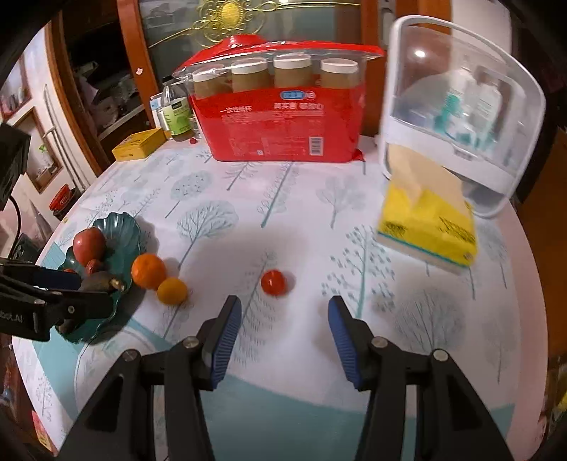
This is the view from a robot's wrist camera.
<question>Of the two, the plate at pixel x=120, y=231 and the tomato at pixel x=273, y=281, which is closest to the camera?</question>
<answer>the tomato</answer>
<question>Which is the far one, the yellow tissue pack at pixel x=425, y=227 or the spot at x=351, y=182?</question>
<answer>the spot at x=351, y=182</answer>
<question>Where along the depth axis is the spot at x=336, y=250, counting from the camera?</question>
<answer>0.256 metres</answer>
<question>Is the spot at x=204, y=405 more than 0.28 metres from where the picture was taken? Write 1 for yes and 0 for no.</question>
<answer>0</answer>
<question>Report the depth value at the spot at x=326, y=96.</question>
<answer>0.253 metres</answer>
